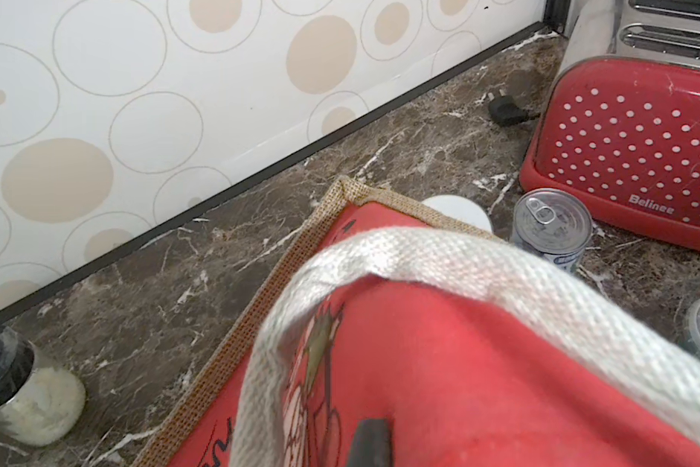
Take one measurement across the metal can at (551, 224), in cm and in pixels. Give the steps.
Actual span ≈ 7.6 cm
Endpoints: (515, 206), (589, 243)
Apparent span = √((589 − 515)² + (243 − 206)²) = 83 px
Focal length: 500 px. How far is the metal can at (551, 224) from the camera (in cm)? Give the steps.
Depth = focal length × actual span ÷ apparent span = 500 × 7.6 ÷ 83 = 45.8 cm
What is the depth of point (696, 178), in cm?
48.3
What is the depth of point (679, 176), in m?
0.49
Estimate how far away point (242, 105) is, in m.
0.64
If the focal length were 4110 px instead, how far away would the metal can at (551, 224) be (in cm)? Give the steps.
Depth = focal length × actual span ÷ apparent span = 4110 × 7.6 ÷ 83 = 376.3 cm
